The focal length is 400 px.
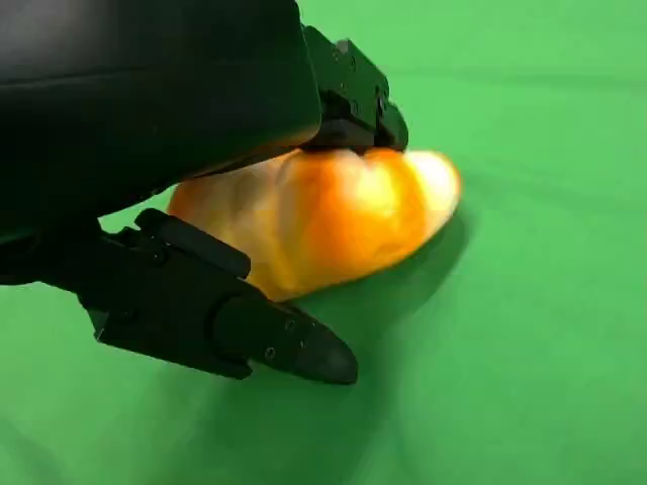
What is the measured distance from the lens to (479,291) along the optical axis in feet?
0.436

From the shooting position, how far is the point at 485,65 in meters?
0.224

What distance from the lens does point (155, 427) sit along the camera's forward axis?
0.455 ft

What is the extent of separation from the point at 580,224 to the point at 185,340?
132mm

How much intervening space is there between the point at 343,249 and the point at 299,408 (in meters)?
0.054

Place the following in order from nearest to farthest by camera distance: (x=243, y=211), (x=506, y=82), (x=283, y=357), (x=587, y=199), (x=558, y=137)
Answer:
(x=283, y=357)
(x=243, y=211)
(x=587, y=199)
(x=558, y=137)
(x=506, y=82)

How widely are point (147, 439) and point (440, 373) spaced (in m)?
0.102

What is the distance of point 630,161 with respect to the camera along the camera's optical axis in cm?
14.8

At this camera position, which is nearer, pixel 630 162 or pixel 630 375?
pixel 630 375

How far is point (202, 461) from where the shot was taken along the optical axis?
125 mm

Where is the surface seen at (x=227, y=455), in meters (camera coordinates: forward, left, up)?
(0.124, 0.032, -0.067)

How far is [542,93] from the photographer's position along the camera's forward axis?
191mm

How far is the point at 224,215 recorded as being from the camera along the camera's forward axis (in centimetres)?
12.1

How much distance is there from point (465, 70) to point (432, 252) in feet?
0.445

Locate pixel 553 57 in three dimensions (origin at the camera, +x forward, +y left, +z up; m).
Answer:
(0.208, -0.119, 0.099)

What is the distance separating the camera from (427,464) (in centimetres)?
10.5

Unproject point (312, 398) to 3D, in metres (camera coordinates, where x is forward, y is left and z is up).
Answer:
(0.127, 0.005, -0.050)

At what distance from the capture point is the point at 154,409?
144 millimetres

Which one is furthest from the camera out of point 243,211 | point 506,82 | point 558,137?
point 506,82

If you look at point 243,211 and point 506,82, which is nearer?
point 243,211

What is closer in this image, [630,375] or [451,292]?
[630,375]

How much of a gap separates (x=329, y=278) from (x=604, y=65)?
177mm
